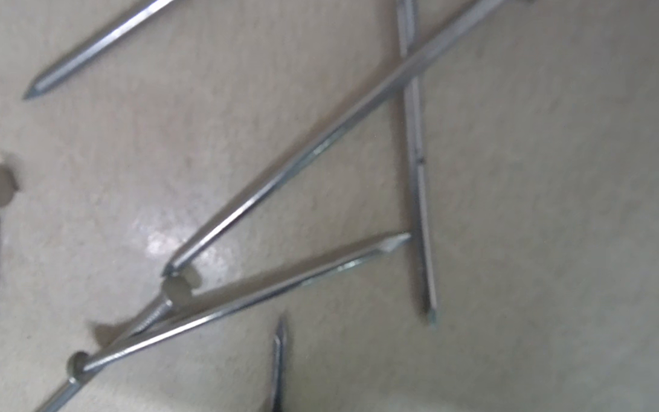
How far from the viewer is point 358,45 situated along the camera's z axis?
0.07 metres

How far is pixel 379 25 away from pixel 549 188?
0.04m

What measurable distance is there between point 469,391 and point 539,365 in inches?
0.55

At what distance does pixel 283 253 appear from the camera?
0.08 metres

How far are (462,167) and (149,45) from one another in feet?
0.18

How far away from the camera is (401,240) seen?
75mm

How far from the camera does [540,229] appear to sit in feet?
0.24

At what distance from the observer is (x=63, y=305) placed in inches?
3.29

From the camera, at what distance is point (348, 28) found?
6.4cm

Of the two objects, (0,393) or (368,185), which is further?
(0,393)

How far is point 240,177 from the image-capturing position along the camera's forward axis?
2.85 inches

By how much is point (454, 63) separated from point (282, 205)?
0.04 metres

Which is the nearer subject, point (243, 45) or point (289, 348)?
point (243, 45)

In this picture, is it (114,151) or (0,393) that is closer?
(114,151)

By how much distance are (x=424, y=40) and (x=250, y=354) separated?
6.6cm

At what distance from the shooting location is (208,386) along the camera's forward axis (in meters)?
0.09

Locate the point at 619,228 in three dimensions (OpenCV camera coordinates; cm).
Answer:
(4.7, 0.4, 7.4)

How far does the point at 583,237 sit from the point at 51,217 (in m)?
0.10

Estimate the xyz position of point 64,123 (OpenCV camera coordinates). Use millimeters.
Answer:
(-49, -14, 70)

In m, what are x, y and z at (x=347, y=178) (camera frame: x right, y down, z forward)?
(0.003, -0.004, 0.072)

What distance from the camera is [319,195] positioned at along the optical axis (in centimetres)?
7.3
